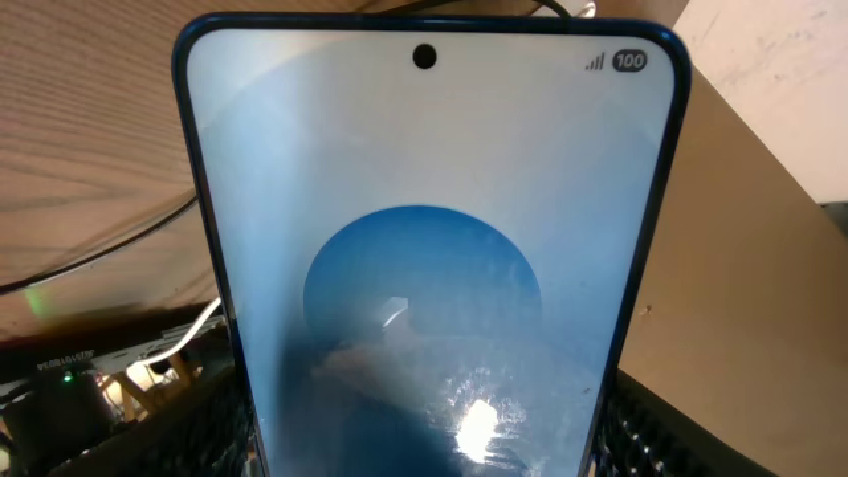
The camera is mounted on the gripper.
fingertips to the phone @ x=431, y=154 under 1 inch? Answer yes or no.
no
